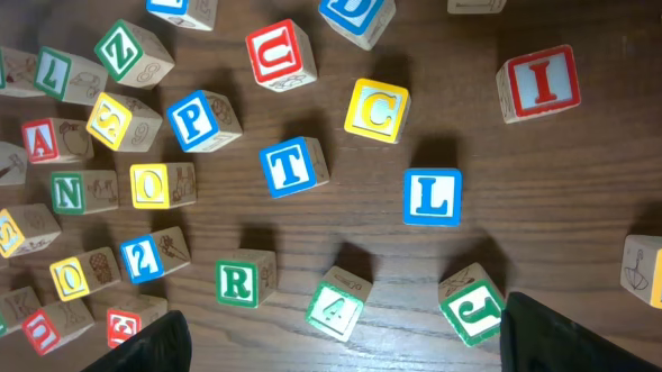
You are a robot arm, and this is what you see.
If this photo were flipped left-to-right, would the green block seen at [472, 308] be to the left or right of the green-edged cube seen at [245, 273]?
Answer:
Left
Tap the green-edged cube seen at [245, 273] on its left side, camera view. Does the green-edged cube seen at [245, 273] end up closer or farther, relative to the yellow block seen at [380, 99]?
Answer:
Closer
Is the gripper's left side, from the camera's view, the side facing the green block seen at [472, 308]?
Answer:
No
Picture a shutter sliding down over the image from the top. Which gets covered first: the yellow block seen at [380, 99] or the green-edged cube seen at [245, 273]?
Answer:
The yellow block
